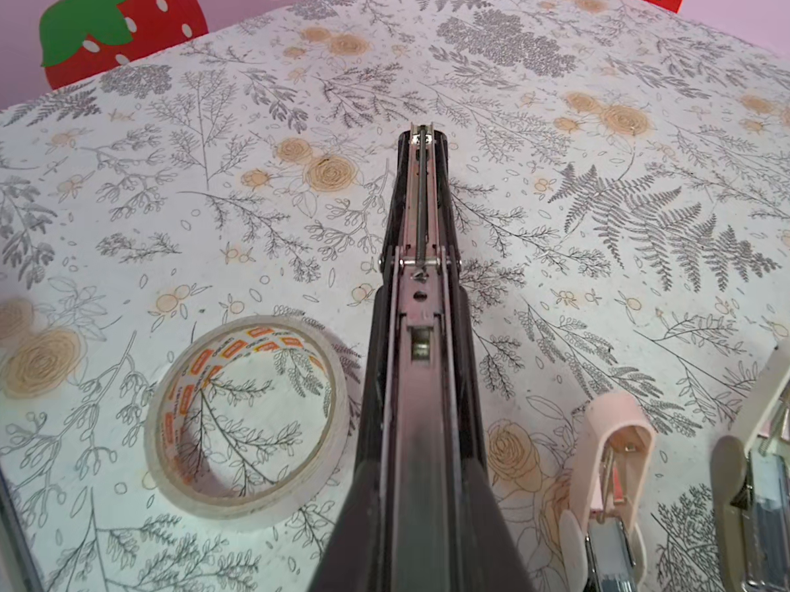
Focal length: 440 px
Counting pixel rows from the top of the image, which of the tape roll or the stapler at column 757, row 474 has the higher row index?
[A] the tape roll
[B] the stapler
B
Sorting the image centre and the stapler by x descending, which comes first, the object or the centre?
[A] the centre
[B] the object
B
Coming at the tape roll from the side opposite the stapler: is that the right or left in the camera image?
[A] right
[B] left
B
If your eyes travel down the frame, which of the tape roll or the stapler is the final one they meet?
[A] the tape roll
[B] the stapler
B
